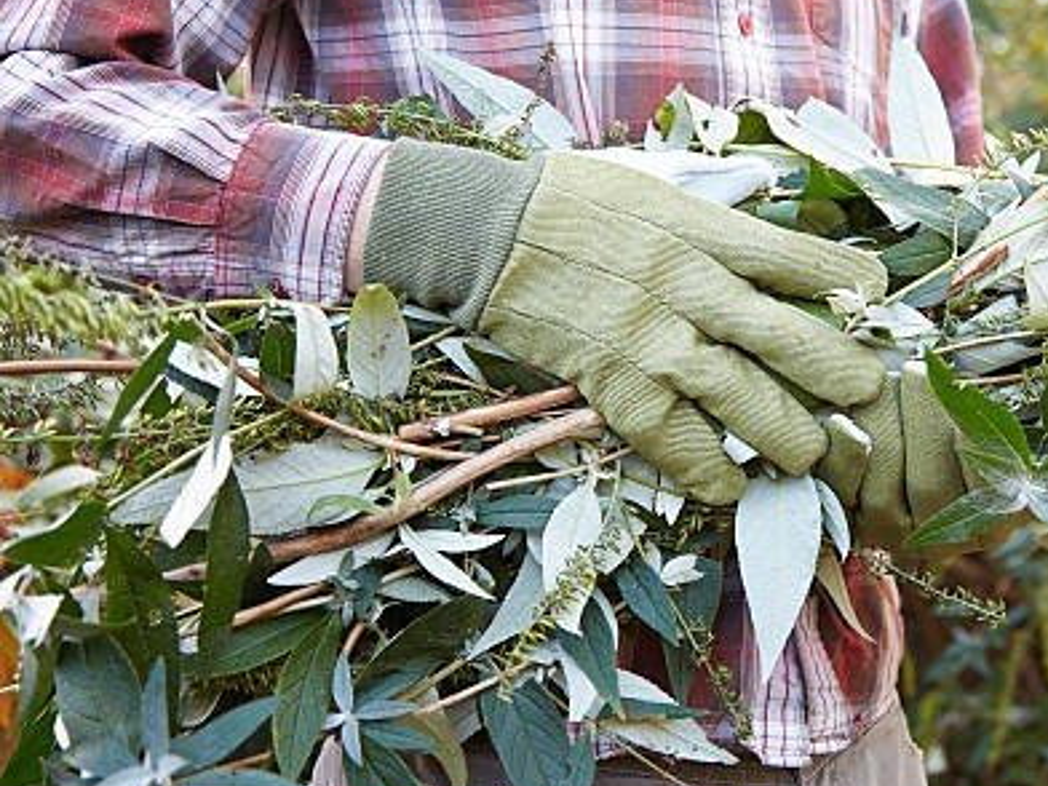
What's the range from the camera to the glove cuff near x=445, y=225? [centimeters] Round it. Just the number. 125
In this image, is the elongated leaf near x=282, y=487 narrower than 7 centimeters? Yep.
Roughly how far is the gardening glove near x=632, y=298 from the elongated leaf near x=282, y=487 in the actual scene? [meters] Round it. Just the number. 0.17
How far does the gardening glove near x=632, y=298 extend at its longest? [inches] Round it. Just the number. 9
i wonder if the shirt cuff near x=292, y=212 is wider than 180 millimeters Nope.
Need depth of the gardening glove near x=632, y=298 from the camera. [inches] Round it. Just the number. 49
